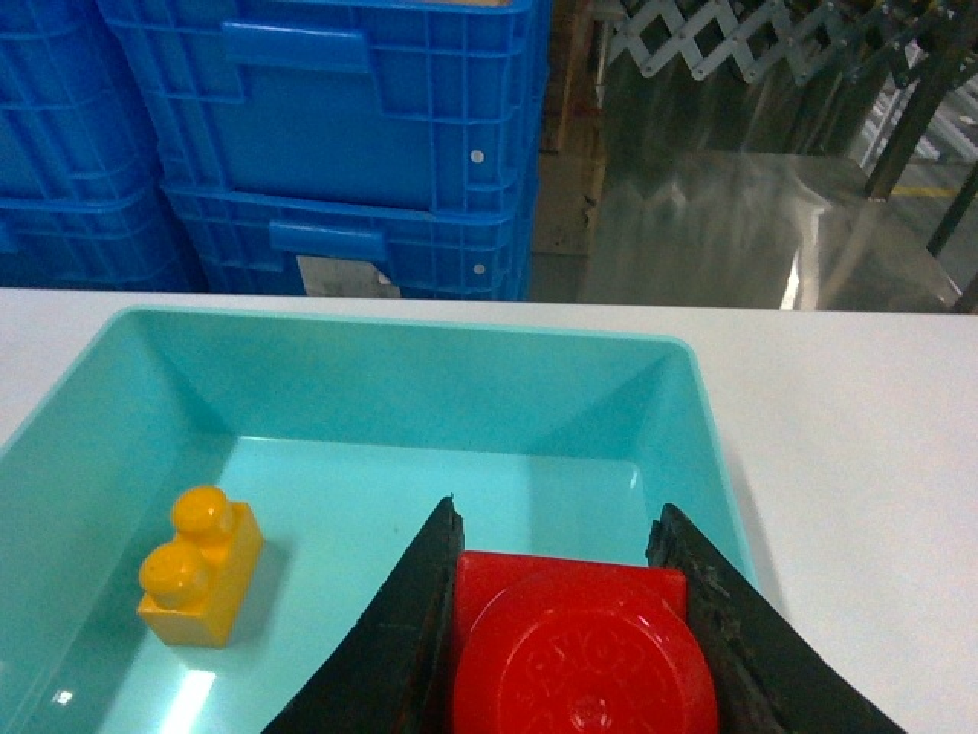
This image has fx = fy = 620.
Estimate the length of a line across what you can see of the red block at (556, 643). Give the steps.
Real size: about 2.9 cm
Edges: (453, 643), (696, 643)
Apparent size = 696 - 453 = 243 px
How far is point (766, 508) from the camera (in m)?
0.37
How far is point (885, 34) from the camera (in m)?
1.20
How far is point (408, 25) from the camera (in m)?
0.41
